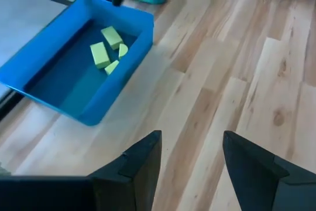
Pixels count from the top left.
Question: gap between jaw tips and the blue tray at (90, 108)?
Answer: The gap is 24.1 cm.

